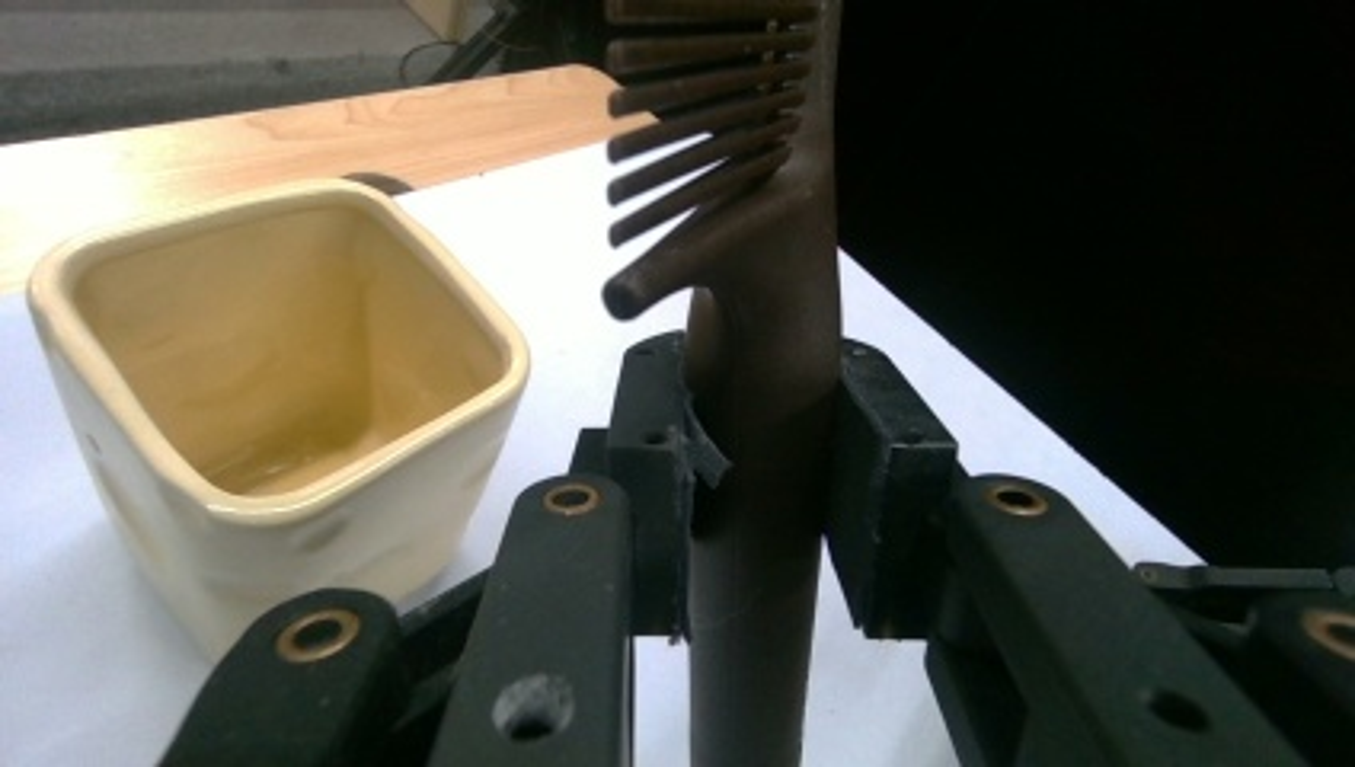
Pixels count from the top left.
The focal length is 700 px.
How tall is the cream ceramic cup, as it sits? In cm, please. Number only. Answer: 11.1
